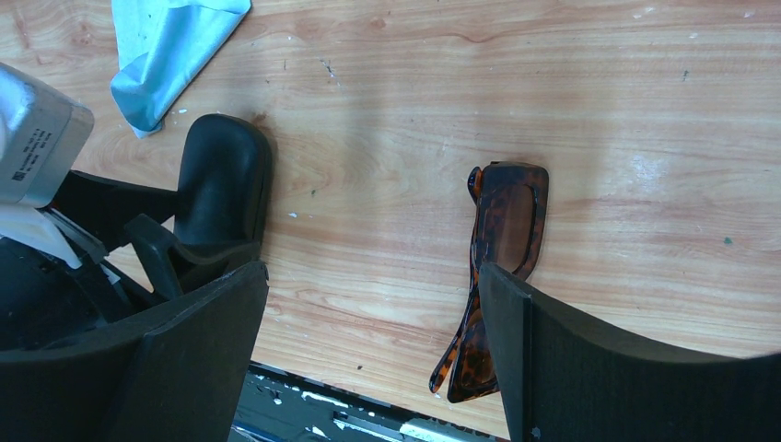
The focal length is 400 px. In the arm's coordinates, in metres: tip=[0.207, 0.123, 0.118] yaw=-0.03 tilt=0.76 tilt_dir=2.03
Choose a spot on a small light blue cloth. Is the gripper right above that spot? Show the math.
Small light blue cloth: at (174, 31)
Going straight down, the gripper lands at: (446, 218)
Gap right in the image ≈ -0.202 m
Gap up in the image ≈ 0.123 m
Image right, in the arm's axes = (cos(yaw), sin(yaw)) = (cos(-0.03), sin(-0.03)) = (1.000, -0.030)
Image up, in the arm's axes = (-sin(yaw), cos(yaw)) = (0.030, 1.000)
Move = gap right × image right + gap up × image up = -0.202 × (1.000, -0.030) + 0.123 × (0.030, 1.000) = (-0.198, 0.129) m
New position = tip + move = (0.207, 0.123) + (-0.198, 0.129) = (0.009, 0.252) m
Length of the move = √((-0.198)² + 0.129²) = 0.236 m
Lined up (within 0.02 m)? 0.236 ≥ 0.02, so no
